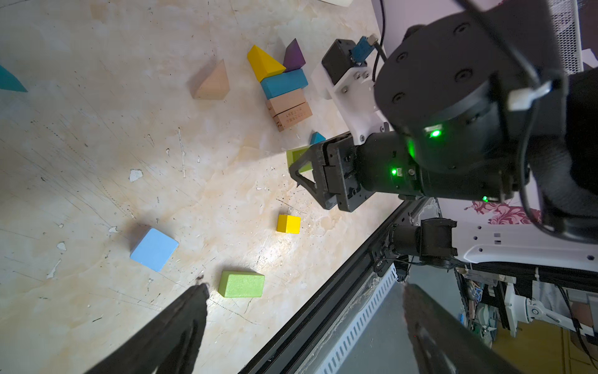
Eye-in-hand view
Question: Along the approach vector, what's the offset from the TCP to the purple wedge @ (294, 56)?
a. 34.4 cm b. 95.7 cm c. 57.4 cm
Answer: a

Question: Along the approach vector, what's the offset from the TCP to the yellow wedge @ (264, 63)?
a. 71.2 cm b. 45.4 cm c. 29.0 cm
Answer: c

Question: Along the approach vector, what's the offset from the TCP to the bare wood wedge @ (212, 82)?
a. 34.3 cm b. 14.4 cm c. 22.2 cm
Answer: c

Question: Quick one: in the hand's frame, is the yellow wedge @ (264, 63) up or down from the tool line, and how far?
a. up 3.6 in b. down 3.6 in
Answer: a

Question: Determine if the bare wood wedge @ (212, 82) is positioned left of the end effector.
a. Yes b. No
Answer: a

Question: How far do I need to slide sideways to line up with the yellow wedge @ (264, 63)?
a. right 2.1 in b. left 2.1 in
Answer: b

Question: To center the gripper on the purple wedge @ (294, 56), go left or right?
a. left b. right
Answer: a

